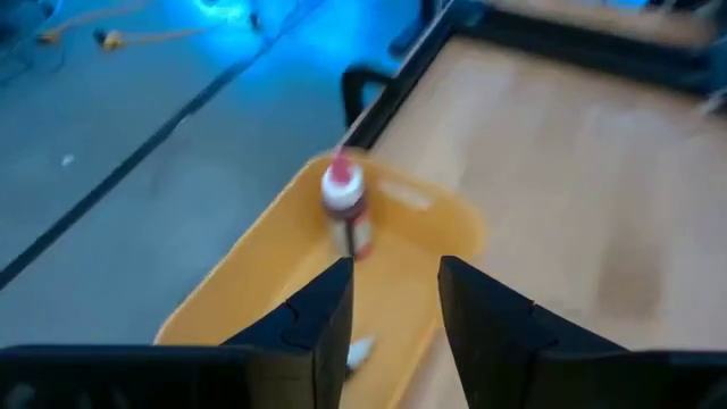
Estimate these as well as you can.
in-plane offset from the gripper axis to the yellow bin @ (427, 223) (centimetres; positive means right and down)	[3.9, 5.9]
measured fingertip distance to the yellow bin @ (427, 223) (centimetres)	19.4
